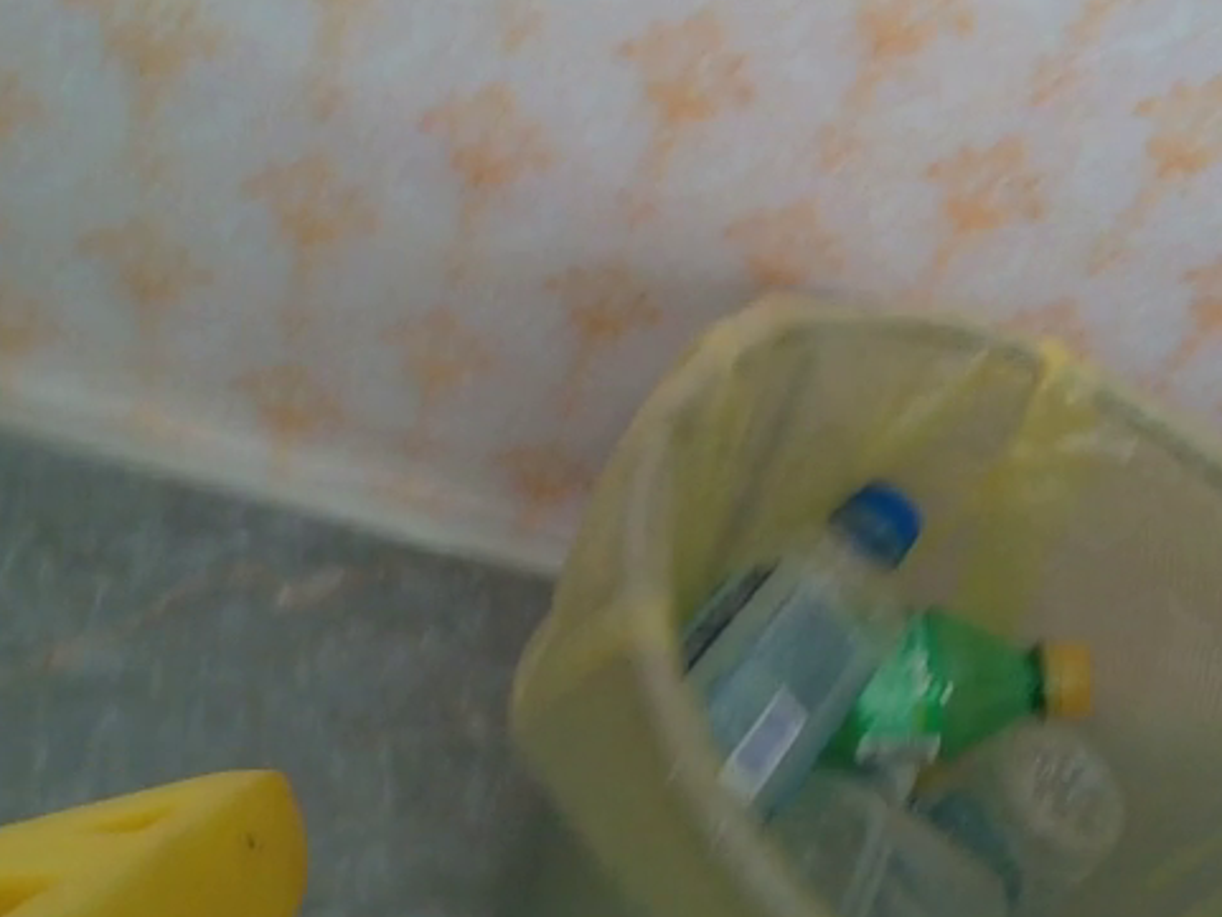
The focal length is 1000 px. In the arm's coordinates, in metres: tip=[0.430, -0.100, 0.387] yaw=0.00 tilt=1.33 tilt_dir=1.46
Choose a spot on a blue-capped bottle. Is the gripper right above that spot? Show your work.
Blue-capped bottle: at (788, 638)
Spot straight below the gripper: below the image
Offset right in the image ≈ 0.076 m
Offset up in the image ≈ 0.158 m
Image right, in the arm's axes = (cos(yaw), sin(yaw)) = (cos(0.00), sin(0.00)) = (1.000, 0.000)
Image up, in the arm's axes = (-sin(yaw), cos(yaw)) = (0.000, 1.000)
Move = offset right * image right + offset up * image up = 0.076 * (1.000, 0.000) + 0.158 * (0.000, 1.000) = (0.076, 0.158) m
Target = tip + move = (0.430, -0.100) + (0.076, 0.158) = (0.506, 0.058) m
Distance to move = sqrt(0.076^2 + 0.158^2) = 0.175 m
Lined up (within 0.02 m)? 0.175 >= 0.02, so no
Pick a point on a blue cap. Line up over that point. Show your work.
Blue cap: at (880, 516)
Spot straight below the gripper: below the image
Offset right in the image ≈ 0.112 m
Offset up in the image ≈ 0.224 m
Image right, in the arm's axes = (cos(yaw), sin(yaw)) = (cos(0.00), sin(0.00)) = (1.000, 0.000)
Image up, in the arm's axes = (-sin(yaw), cos(yaw)) = (0.000, 1.000)
Move = offset right * image right + offset up * image up = 0.112 * (1.000, 0.000) + 0.224 * (0.000, 1.000) = (0.112, 0.224) m
Target = tip + move = (0.430, -0.100) + (0.112, 0.224) = (0.542, 0.124) m
Distance to move = sqrt(0.112^2 + 0.224^2) = 0.250 m
Lined up already (within 0.02 m)? 0.250 >= 0.02, so no
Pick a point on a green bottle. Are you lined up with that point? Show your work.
Green bottle: at (959, 682)
Spot straight below the gripper: below the image
Offset right in the image ≈ 0.163 m
Offset up in the image ≈ 0.186 m
Image right, in the arm's axes = (cos(yaw), sin(yaw)) = (cos(0.00), sin(0.00)) = (1.000, 0.000)
Image up, in the arm's axes = (-sin(yaw), cos(yaw)) = (0.000, 1.000)
Move = offset right * image right + offset up * image up = 0.163 * (1.000, 0.000) + 0.186 * (0.000, 1.000) = (0.163, 0.186) m
Target = tip + move = (0.430, -0.100) + (0.163, 0.186) = (0.593, 0.086) m
Distance to move = sqrt(0.163^2 + 0.186^2) = 0.247 m
Lined up (within 0.02 m)? 0.247 >= 0.02, so no
